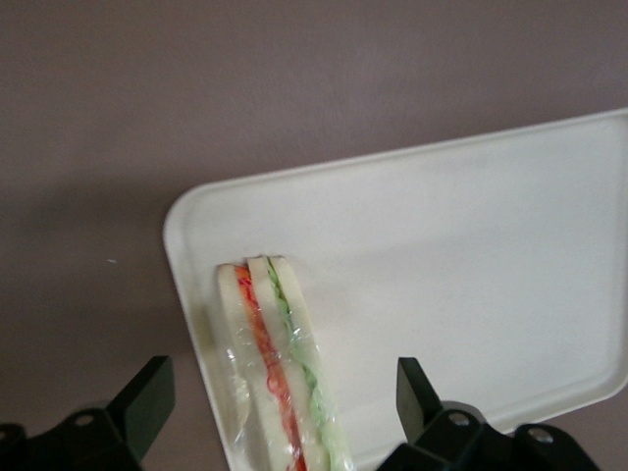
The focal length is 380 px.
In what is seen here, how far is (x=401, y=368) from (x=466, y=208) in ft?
0.616

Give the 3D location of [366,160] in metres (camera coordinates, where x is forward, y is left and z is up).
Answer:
(0.263, -0.034, 0.055)

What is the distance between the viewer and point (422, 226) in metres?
0.285

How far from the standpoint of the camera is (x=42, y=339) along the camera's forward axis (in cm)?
24.3

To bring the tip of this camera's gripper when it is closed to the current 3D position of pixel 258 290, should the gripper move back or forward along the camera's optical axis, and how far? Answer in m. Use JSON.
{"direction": "forward", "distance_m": 0.084}

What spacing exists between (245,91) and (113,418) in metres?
0.191

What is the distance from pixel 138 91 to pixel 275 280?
14.1cm

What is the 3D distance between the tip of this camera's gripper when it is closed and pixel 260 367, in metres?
0.065

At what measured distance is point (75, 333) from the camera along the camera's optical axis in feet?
0.809

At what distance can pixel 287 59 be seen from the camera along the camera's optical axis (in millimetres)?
237

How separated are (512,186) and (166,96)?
0.255 metres

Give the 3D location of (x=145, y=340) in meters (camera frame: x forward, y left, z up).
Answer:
(0.258, 0.117, -0.068)

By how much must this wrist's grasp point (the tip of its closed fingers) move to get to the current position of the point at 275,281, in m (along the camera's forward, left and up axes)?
(0.090, 0.015, 0.026)

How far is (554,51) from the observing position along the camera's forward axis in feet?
0.908

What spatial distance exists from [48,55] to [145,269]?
132mm

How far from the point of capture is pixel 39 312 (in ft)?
0.783

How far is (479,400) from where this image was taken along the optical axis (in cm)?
33.9

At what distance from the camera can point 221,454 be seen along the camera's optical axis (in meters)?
0.293

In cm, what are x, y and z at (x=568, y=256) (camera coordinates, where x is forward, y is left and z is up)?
(32.4, -21.6, -1.4)

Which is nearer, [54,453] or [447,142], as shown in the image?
[54,453]

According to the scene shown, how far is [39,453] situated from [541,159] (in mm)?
337

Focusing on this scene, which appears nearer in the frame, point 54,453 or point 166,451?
point 54,453

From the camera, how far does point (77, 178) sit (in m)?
0.225

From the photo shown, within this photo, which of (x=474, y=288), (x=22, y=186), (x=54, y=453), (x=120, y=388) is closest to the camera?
(x=54, y=453)

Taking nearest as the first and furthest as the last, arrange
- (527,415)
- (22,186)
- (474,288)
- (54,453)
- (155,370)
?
(54,453) → (155,370) → (22,186) → (474,288) → (527,415)

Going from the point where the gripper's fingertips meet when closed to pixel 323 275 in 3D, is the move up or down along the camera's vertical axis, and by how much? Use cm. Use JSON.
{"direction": "up", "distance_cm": 2.8}

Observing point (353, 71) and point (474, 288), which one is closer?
point (353, 71)
